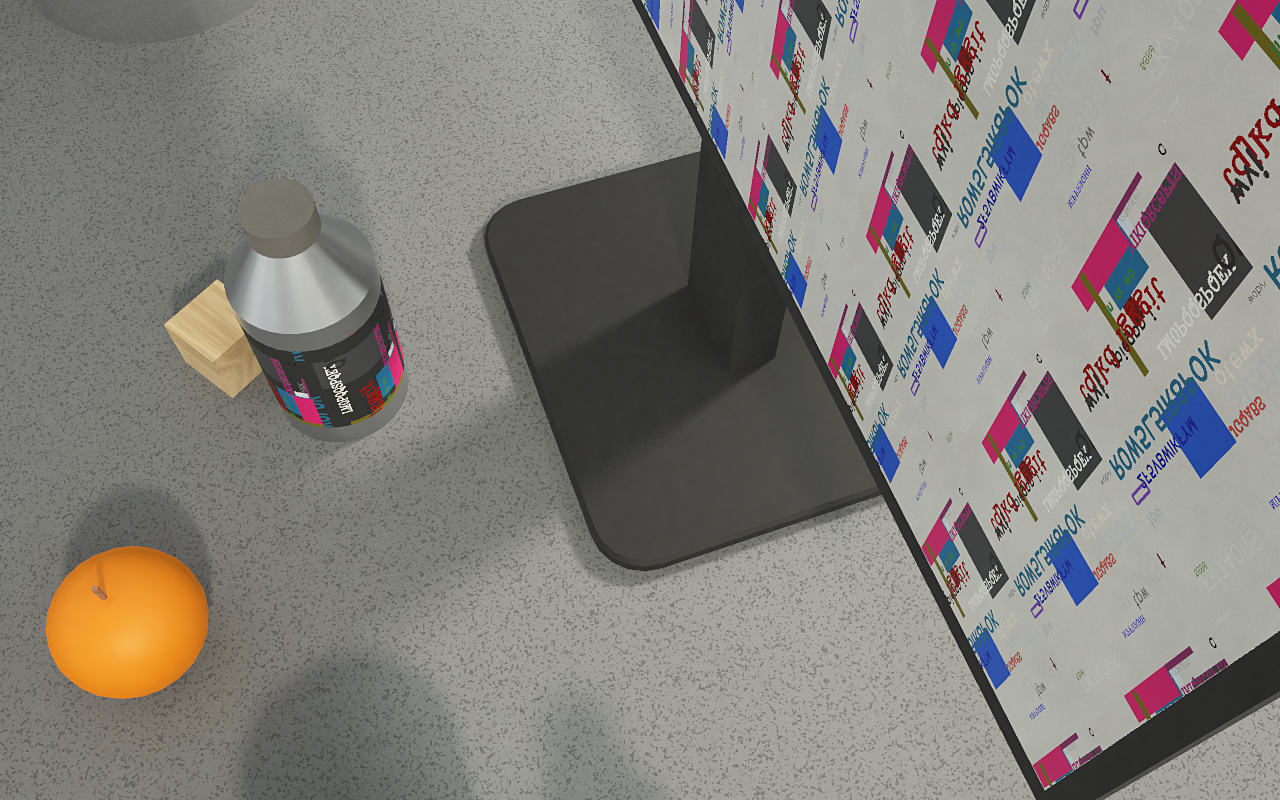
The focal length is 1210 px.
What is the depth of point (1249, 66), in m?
0.195
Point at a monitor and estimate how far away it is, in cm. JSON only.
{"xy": [960, 332], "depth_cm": 32.0}
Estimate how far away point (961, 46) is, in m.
0.278
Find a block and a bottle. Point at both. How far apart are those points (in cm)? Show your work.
Block: at (214, 340), depth ≈ 56.8 cm
Bottle: at (315, 314), depth ≈ 49.5 cm
Offset across the image ≈ 6.7 cm
Depth offset = 56.8 − 49.5 = 7.3 cm
Total distance = √(offset across the image² + depth offset²) = √(6.7² + 7.3²) = 9.9 cm
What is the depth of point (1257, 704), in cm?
24.4
